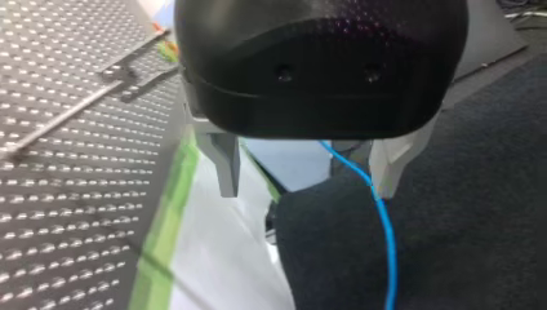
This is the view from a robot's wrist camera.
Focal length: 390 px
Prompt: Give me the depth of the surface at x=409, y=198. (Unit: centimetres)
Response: Around 76.1 cm

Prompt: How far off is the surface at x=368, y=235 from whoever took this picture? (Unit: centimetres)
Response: Around 76.4 cm

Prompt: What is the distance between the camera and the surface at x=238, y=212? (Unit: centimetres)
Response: Around 70.6 cm

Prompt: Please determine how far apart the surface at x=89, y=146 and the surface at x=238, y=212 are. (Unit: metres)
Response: Around 0.341 m

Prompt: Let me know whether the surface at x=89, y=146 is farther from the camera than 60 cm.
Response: No

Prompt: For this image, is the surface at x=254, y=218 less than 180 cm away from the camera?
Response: Yes

